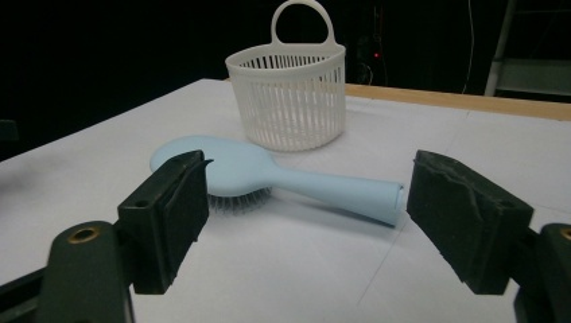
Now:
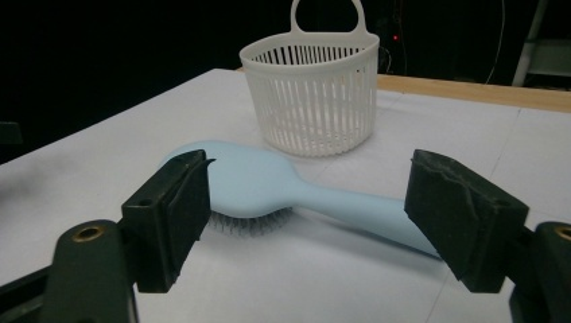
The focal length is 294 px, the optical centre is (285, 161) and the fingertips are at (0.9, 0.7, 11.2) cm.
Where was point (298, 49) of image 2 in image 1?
[278, 58]
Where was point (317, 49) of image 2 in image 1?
[294, 58]
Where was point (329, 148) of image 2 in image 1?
[304, 144]
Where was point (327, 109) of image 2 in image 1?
[302, 111]
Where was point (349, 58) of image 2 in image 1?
[318, 63]
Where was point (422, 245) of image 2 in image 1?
[379, 215]
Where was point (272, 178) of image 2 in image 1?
[253, 164]
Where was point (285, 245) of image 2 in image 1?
[263, 221]
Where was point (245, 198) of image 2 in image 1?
[229, 179]
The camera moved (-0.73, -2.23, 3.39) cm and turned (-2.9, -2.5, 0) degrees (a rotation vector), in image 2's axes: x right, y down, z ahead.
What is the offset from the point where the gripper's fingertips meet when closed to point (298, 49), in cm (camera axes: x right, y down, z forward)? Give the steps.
Match in image 1: (278, 58)
Lens distortion: small
Corrected for the turn = (278, 58) rotated by (2.9, 2.5, 0) degrees = (291, 41)
Disparity in y = 41 - 49 = -8 px, too small to triangulate
Depth ≈ 33.3 cm
Right of the camera = (x - centre x) * depth / focal length = (298 - 285) * 33.3 / 294 = 1.5 cm
Down from the camera = (y - centre y) * depth / focal length = (49 - 161) * 33.3 / 294 = -12.7 cm
Offset = (right, down, depth) - fingertips = (1.5, -12.7, 33.3) - (0.9, 0.7, 11.2) = (0.6, -13.4, 22.1) cm
Is that point where the fingertips would close? no
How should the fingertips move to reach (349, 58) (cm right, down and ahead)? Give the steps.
Match in image 1: (318, 63)
Lens distortion: small
Corrected for the turn = (318, 63) rotated by (2.9, 2.5, 0) degrees = (332, 46)
Disparity in x = 332 - 349 = -17 px
Pixels from centre = 332 - 285 = 47 px
Depth = (focal length * move right - pixels from centre * move ahead) / disparity = (294 * (-0.73) - 47 * 3.39) / (-17) = (-214.62 - 159.33) / (-17) = -373.95 / (-17) = 22.0 cm
Right of the camera = (x - centre x) * depth / focal length = (349 - 285) * 22.0 / 294 = 4.8 cm
Down from the camera = (y - centre y) * depth / focal length = (58 - 161) * 22.0 / 294 = -7.7 cm
Offset = (right, down, depth) - fingertips = (4.8, -7.7, 22.0) - (0.9, 0.7, 11.2) = (3.9, -8.4, 10.8) cm
Is that point where the fingertips would close? no
